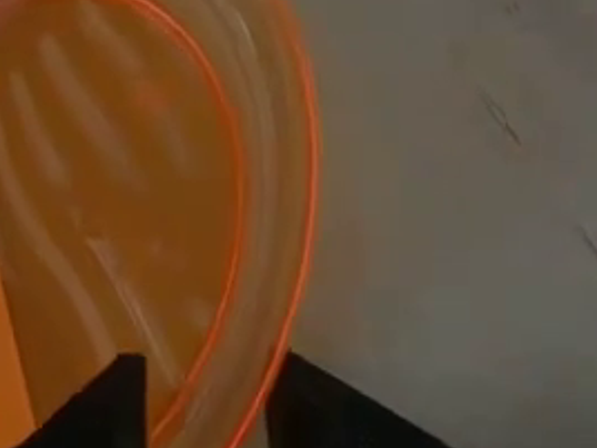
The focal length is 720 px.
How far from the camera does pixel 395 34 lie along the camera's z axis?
124 millimetres

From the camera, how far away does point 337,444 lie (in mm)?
78

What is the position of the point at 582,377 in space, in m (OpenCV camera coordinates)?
(0.035, 0.020, 0.099)

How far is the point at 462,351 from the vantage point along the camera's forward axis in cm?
10.4

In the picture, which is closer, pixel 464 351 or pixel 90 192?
pixel 464 351

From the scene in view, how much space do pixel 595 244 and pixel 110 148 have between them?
0.269ft

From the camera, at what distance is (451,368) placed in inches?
4.09

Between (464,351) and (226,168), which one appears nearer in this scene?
(464,351)

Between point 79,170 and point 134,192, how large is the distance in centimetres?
1.4

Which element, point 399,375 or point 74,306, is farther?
point 74,306

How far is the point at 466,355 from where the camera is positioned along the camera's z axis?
0.340ft

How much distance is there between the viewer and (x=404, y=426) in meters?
0.082

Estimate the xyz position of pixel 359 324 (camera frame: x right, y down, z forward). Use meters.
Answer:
(0.009, 0.015, 0.109)

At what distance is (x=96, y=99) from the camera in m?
0.139

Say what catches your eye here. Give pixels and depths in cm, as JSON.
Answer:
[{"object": "orange plate", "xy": [3, 212], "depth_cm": 13.8}, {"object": "counter", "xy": [595, 192], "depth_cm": 10.6}]

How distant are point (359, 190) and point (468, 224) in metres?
0.017

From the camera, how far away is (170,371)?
0.116 metres
